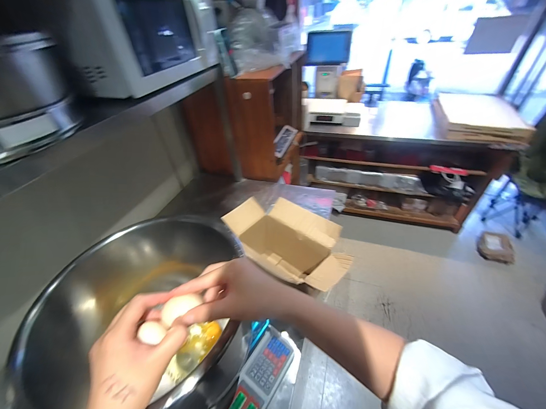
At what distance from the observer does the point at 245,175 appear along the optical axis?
119.4cm

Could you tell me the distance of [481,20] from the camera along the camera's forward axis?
4.319 ft

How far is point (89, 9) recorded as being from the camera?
46.6cm

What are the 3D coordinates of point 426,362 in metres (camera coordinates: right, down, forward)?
(0.174, 0.180, 0.263)

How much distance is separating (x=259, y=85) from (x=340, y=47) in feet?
2.985

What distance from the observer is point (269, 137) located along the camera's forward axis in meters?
1.045

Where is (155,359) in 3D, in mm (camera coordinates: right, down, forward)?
(-121, 160, 239)

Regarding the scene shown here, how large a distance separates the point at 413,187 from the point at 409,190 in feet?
0.110

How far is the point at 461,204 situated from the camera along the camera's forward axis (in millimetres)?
1539

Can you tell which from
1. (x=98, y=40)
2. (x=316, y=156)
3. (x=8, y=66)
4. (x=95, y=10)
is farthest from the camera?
(x=316, y=156)

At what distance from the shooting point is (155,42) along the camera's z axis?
607mm

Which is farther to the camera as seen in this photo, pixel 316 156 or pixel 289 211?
pixel 316 156

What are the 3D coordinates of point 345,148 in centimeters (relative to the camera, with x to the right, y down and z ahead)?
(50.5, -38.8, 161.7)

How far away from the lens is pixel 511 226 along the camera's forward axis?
157.9 centimetres

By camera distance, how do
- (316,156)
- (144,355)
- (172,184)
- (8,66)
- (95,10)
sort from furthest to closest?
(316,156), (172,184), (95,10), (8,66), (144,355)

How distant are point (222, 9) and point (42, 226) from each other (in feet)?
3.980

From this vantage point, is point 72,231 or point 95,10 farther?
point 72,231

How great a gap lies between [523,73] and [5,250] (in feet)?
7.947

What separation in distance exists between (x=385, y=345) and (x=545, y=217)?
2.022m

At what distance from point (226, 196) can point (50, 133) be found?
2.408 feet

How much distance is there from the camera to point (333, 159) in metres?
1.691

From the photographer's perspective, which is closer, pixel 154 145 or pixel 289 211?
pixel 289 211

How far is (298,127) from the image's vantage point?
1.468 m
